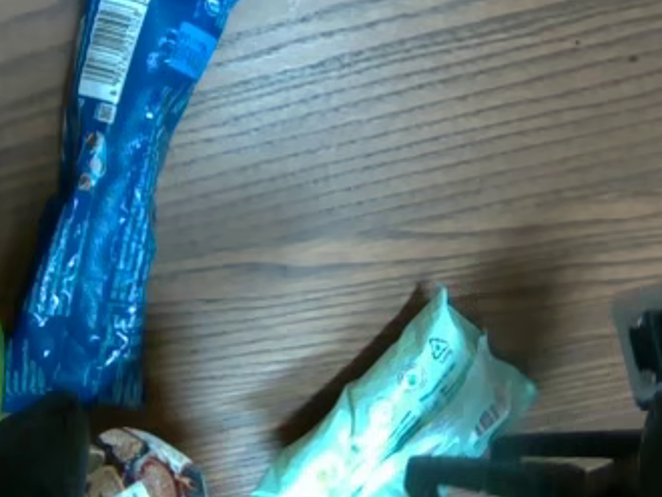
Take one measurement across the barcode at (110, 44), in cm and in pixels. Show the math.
Actual size ≈ 3.5 cm
Opposite edges: (96, 96), (124, 0)
Apparent size = sqrt((124 - 96)^2 + (96 - 0)^2) = 100 px
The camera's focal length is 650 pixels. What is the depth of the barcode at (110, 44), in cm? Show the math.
Distance = focal length * actual size / apparent size = 650 * 3.5 / 100 = 22.8 cm
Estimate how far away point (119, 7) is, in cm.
22.6
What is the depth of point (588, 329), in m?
0.337
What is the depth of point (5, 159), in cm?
25.6
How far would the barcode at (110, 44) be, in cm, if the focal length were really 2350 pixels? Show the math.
Distance = focal length * actual size / apparent size = 2350 * 3.5 / 100 = 82.2 cm
